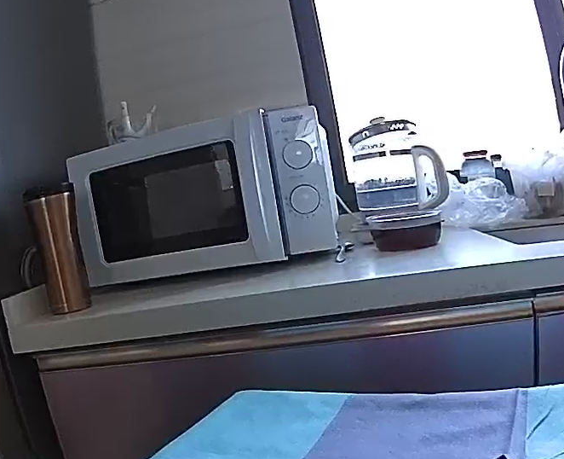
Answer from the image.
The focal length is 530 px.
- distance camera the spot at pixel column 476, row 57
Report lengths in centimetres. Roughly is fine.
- 126 centimetres.
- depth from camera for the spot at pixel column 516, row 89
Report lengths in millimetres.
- 1248 millimetres.
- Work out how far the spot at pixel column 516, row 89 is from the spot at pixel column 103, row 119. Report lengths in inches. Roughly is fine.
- 41 inches.
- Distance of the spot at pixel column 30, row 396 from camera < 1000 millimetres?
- Yes.
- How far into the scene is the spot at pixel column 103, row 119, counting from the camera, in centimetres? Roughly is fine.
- 122 centimetres.
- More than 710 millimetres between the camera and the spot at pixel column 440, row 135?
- Yes.
